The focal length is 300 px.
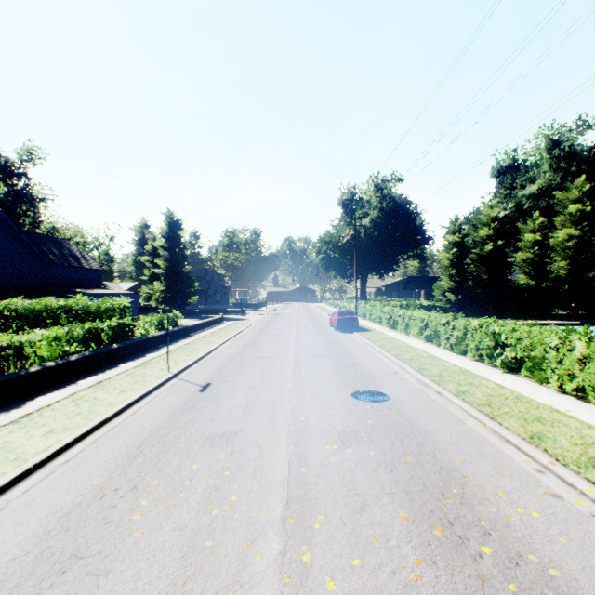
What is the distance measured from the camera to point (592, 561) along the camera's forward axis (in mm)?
3270

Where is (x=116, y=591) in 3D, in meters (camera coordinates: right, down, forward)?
(-1.82, 2.96, 3.00)

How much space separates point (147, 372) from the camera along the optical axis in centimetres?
1127

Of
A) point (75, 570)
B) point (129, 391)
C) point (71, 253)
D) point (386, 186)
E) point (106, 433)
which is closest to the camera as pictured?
point (75, 570)

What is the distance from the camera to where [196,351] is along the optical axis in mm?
15266

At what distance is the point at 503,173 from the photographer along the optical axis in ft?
160

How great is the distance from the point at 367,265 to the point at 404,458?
152 ft

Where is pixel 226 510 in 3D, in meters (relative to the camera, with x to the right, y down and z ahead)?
(-0.98, 2.94, 4.10)

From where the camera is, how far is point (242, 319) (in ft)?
118

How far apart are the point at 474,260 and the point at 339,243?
66.4 feet

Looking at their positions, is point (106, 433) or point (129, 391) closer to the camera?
point (106, 433)

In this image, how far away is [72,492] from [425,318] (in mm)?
16883

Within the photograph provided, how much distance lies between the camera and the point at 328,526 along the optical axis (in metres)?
3.80

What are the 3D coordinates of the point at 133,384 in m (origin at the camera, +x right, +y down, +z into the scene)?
(-5.37, 2.85, 9.74)

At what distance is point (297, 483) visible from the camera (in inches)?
184

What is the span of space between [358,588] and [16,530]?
4.31 meters

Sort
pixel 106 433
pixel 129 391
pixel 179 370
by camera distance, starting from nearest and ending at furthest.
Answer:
pixel 106 433, pixel 129 391, pixel 179 370

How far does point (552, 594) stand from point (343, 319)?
792 inches

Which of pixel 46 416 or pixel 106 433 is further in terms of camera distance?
pixel 46 416

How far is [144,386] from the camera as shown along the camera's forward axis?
9523mm

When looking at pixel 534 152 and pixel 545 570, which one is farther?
pixel 534 152

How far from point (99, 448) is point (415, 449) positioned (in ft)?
20.2

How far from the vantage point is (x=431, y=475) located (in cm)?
484
